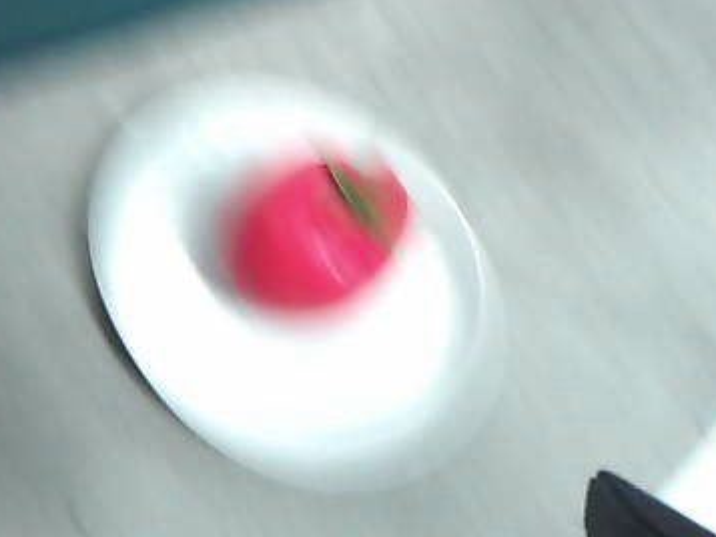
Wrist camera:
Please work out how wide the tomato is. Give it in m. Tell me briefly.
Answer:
Roughly 0.072 m.
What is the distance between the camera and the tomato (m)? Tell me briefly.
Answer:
It's roughly 0.354 m from the lens.
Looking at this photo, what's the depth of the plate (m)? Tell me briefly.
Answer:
The depth is 0.398 m.
